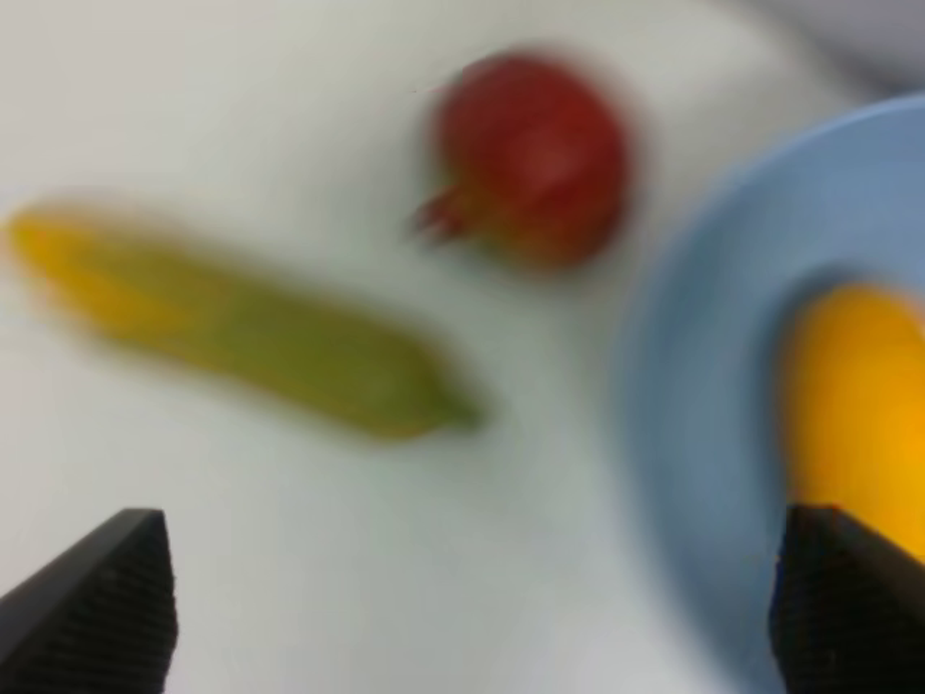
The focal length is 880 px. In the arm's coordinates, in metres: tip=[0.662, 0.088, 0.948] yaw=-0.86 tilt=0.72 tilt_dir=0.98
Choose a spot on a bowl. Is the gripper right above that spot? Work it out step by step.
Bowl: at (833, 203)
Where the gripper would land: (581, 593)
Gap right in the picture ≈ 0.082 m
Gap up in the picture ≈ 0.108 m
Picture right, in the arm's axes = (cos(yaw), sin(yaw)) = (cos(-0.86), sin(-0.86)) = (0.652, -0.758)
Picture up, in the arm's axes = (-sin(yaw), cos(yaw)) = (0.758, 0.652)
Move = gap right × picture right + gap up × picture up = 0.082 × (0.652, -0.758) + 0.108 × (0.758, 0.652) = (0.135, 0.008) m
Target = tip + move = (0.662, 0.088) + (0.135, 0.008) = (0.797, 0.096) m
Distance to move = √(0.135² + 0.008²) = 0.135 m
Lined up (within 0.02 m)? 0.135 ≥ 0.02, so no
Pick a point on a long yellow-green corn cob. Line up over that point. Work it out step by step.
Long yellow-green corn cob: at (162, 297)
Where the gripper would land: (581, 593)
Gap right in the picture ≈ -0.131 m
Gap up in the picture ≈ 0.097 m
Picture right, in the arm's axes = (cos(yaw), sin(yaw)) = (cos(-0.86), sin(-0.86)) = (0.652, -0.758)
Picture up, in the arm's axes = (-sin(yaw), cos(yaw)) = (0.758, 0.652)
Move = gap right × picture right + gap up × picture up = -0.131 × (0.652, -0.758) + 0.097 × (0.758, 0.652) = (-0.012, 0.163) m
Target = tip + move = (0.662, 0.088) + (-0.012, 0.163) = (0.650, 0.251) m
Distance to move = √((-0.012)² + 0.163²) = 0.163 m
Already lined up (within 0.02 m)? 0.163 ≥ 0.02, so no
